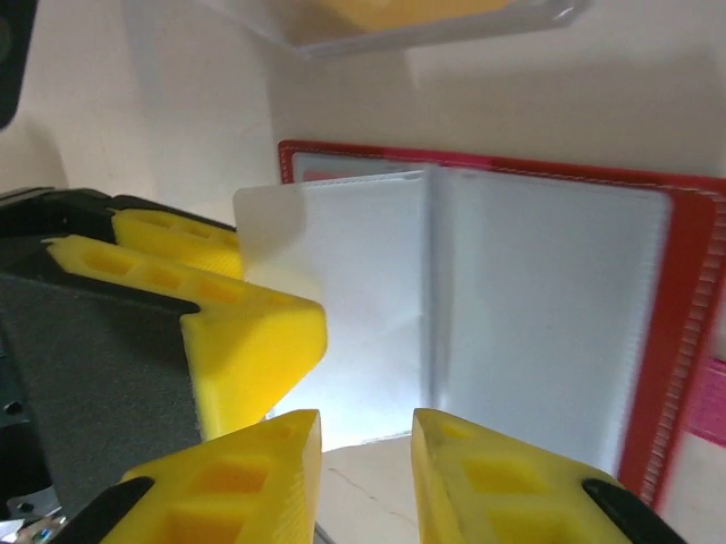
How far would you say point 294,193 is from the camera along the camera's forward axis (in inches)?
4.96

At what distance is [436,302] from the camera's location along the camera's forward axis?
5.96 inches

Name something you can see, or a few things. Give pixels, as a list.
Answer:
- clear pockets (533, 317)

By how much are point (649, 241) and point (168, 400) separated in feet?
0.36

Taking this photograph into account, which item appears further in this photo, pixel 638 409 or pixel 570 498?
pixel 638 409

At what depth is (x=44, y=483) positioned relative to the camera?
0.331 feet

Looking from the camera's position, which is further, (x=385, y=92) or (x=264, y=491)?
(x=385, y=92)

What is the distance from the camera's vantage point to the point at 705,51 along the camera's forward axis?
0.280ft

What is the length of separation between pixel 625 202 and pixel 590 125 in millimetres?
20

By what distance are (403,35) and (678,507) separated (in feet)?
0.50

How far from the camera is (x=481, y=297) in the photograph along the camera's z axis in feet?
0.46

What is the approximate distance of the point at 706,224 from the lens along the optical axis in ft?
0.30

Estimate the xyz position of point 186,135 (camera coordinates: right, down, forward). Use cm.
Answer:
(-10.5, -8.2, 26.7)

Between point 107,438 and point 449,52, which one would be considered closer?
point 107,438

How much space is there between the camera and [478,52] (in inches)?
4.68

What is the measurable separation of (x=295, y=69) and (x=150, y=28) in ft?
0.48

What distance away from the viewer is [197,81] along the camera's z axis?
237mm

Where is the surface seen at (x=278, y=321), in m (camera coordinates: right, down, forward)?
(-0.019, 0.011, 0.101)
